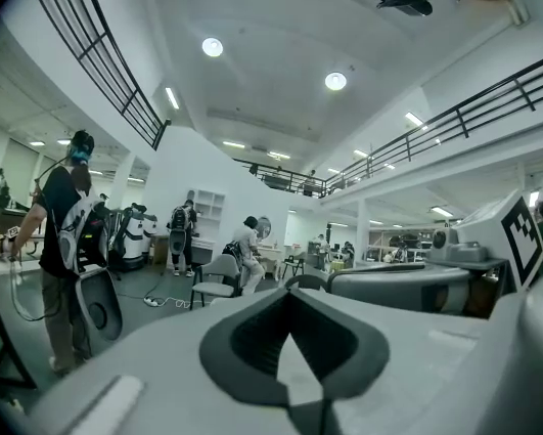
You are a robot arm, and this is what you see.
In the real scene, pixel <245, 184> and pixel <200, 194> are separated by 3.6 ft, point to point.
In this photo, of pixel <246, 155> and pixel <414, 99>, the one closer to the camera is pixel <414, 99>.
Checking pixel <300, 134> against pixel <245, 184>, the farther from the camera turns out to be pixel <300, 134>.
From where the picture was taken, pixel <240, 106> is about 17.1 ft away.
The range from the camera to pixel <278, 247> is 12.6 ft.
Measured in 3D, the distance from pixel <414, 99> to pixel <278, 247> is 19.7 ft.
